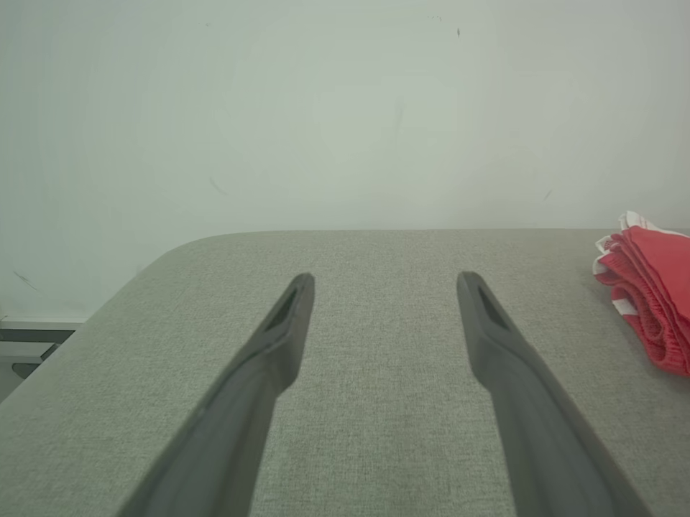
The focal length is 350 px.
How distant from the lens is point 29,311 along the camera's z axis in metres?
0.786

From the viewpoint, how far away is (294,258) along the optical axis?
15.81 inches

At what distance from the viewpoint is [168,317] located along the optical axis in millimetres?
329

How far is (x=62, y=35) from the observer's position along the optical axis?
544 millimetres

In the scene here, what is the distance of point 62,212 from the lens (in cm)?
67.1

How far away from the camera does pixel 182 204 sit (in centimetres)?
64.5

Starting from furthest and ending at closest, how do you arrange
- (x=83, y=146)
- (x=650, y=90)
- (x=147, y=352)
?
(x=83, y=146) → (x=650, y=90) → (x=147, y=352)

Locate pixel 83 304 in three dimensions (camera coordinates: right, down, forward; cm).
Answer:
(-54.5, 9.6, 76.5)

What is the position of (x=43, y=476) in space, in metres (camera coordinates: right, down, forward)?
(-0.178, 0.128, 0.206)

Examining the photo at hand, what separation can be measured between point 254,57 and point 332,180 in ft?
0.698

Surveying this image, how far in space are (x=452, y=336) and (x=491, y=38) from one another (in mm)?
468

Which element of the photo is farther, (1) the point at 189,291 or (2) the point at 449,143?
(2) the point at 449,143

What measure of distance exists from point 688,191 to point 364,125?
59.3 centimetres

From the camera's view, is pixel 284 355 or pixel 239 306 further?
pixel 239 306

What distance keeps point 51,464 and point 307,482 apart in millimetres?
160

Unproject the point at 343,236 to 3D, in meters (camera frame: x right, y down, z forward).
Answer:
(-0.001, -0.028, 0.447)

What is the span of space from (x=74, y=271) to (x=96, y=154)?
10.11 inches

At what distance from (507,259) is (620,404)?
188mm

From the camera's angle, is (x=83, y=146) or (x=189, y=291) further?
(x=83, y=146)

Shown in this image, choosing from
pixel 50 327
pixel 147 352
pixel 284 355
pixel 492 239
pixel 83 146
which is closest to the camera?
pixel 284 355

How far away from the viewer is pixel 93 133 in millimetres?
603

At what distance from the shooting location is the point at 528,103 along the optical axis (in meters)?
0.526

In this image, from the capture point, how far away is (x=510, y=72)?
51.0 centimetres
